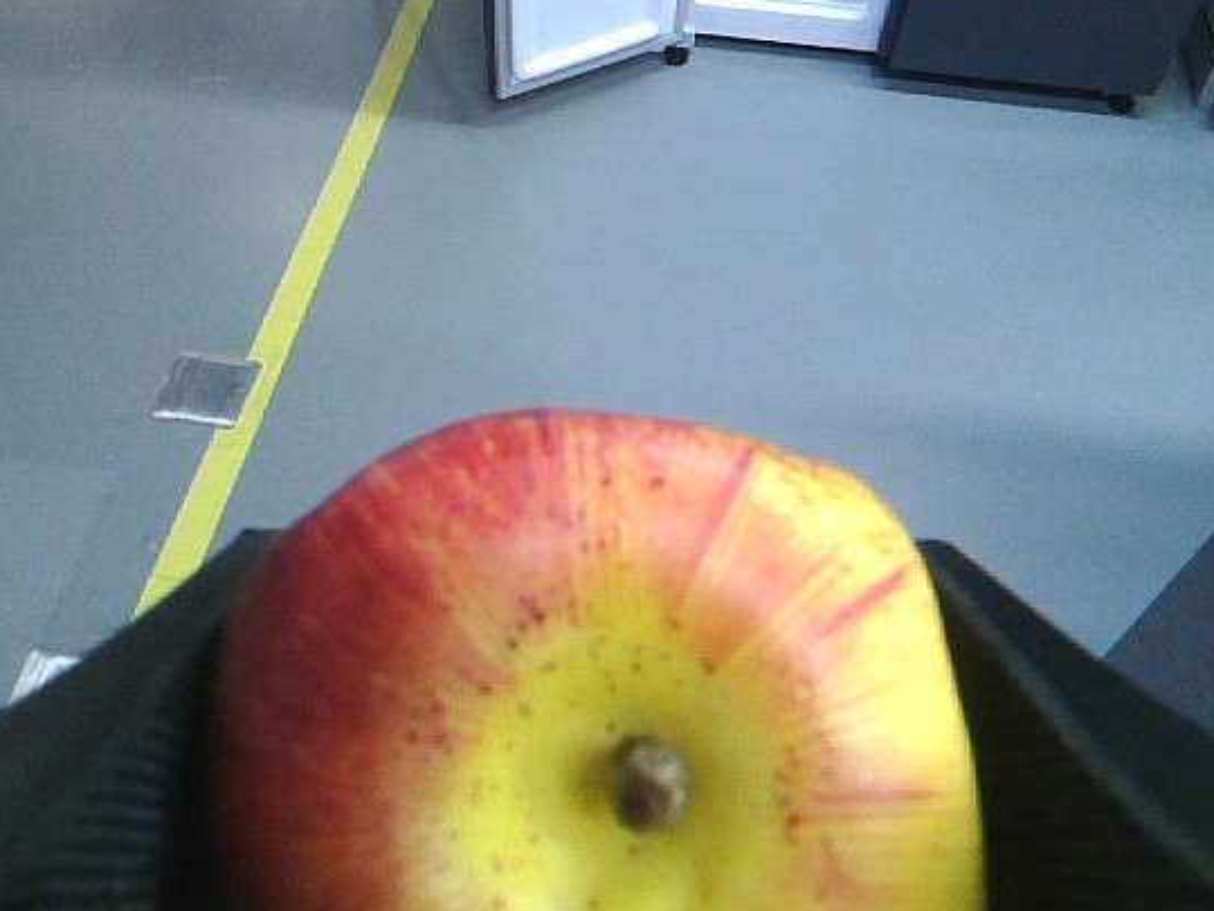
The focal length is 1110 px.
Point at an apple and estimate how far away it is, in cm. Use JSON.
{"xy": [576, 660], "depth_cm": 8.7}
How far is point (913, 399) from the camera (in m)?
1.586
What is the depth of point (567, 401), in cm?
156.3
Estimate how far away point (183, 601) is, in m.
0.105
